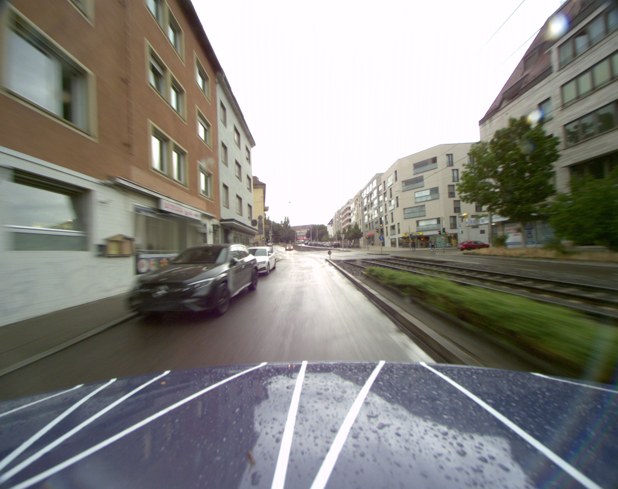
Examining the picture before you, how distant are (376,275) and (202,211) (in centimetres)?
1037

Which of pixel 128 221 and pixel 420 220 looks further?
pixel 420 220

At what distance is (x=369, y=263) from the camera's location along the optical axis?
17.8 metres

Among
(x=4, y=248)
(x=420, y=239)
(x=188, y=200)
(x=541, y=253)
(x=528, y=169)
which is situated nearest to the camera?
(x=4, y=248)

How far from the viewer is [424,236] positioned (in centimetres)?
5511

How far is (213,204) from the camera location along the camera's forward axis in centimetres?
1460

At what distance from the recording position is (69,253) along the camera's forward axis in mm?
5757

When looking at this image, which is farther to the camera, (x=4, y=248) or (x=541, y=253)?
(x=541, y=253)

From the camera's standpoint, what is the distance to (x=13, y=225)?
16.2 ft

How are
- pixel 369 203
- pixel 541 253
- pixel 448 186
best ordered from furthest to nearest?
pixel 369 203, pixel 448 186, pixel 541 253

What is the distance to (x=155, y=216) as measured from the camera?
8.86m

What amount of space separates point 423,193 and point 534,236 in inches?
992

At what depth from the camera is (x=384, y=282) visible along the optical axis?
6734mm

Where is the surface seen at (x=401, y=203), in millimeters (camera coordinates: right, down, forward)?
(19368, -8454, 48526)

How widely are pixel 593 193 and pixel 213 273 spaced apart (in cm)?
1873

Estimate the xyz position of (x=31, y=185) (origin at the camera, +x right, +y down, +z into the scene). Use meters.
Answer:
(-6.16, -1.31, 5.00)

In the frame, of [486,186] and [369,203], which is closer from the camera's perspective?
[486,186]

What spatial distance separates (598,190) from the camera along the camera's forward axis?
12.0 metres

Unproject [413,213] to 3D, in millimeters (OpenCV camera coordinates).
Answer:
(20999, -6130, 46602)

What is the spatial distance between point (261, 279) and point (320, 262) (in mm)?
8776

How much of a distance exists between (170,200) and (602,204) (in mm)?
20999

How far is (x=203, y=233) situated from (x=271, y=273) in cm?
449

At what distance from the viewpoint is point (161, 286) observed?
14.5 ft
